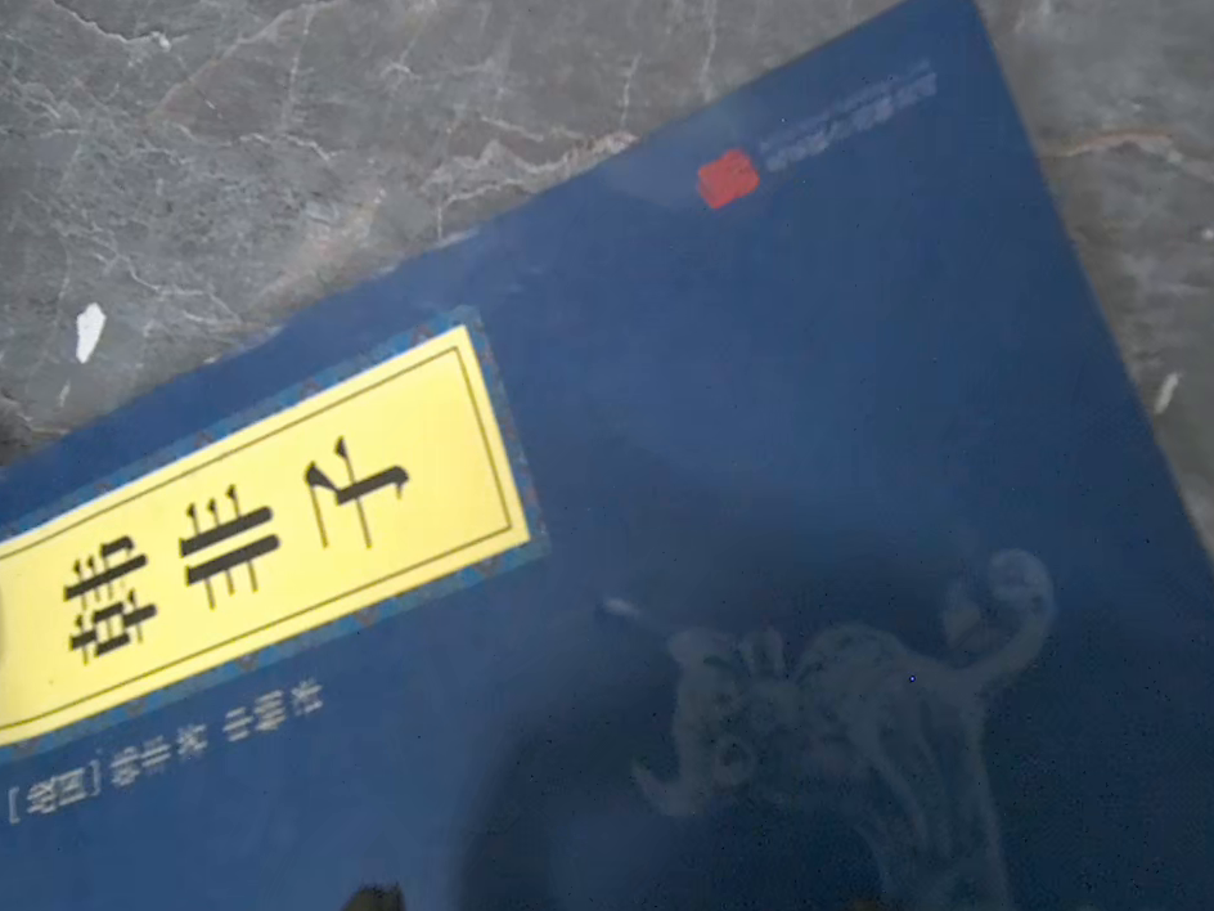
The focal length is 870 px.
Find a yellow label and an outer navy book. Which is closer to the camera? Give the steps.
Yellow label: at (356, 496), depth ≈ 13.2 cm
Outer navy book: at (837, 646), depth ≈ 10.8 cm
Comparison: 10.8 < 13.2
Answer: outer navy book
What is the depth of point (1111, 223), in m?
0.12
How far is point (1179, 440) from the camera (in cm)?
10.9
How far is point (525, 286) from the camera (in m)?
0.14
